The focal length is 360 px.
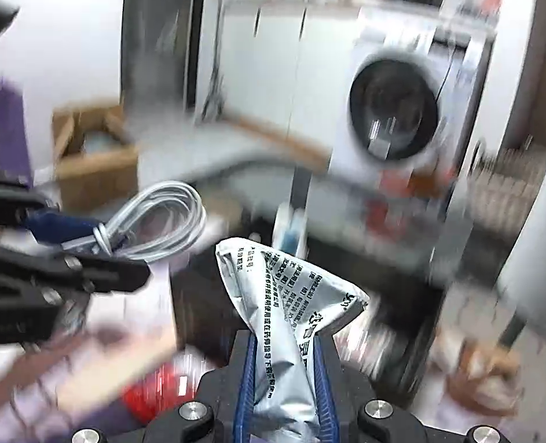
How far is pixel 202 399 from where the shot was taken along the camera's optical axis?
8.3cm

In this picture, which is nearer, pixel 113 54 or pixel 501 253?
pixel 501 253

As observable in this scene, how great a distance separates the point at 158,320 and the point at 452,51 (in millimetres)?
1351

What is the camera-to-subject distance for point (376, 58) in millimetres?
1332

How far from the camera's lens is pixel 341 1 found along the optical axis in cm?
148.7

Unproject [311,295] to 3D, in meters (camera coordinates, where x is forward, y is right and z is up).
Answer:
(0.127, 0.014, -0.027)

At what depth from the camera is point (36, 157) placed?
4.283 ft

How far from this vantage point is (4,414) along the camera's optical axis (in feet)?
0.560

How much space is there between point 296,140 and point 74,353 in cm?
188.7

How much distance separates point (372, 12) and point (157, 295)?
5.020 feet

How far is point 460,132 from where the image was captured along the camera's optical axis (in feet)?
3.927

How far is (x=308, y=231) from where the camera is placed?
29.8 centimetres

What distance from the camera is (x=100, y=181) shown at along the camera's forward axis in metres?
1.242

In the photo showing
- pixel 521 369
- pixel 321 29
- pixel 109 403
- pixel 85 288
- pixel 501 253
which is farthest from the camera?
pixel 321 29

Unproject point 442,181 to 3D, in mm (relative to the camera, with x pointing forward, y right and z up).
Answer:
(1276, 660, 166)

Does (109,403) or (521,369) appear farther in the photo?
(521,369)

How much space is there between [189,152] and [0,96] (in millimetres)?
1135

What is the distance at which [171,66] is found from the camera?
7.468 ft

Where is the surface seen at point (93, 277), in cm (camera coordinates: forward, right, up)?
(12.6, -7.1, -2.1)

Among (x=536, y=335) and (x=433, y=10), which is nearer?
(x=536, y=335)

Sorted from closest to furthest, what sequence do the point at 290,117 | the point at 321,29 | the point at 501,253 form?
the point at 501,253 < the point at 321,29 < the point at 290,117

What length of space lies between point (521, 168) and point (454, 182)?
0.952 feet

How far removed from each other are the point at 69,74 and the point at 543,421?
172.6 cm
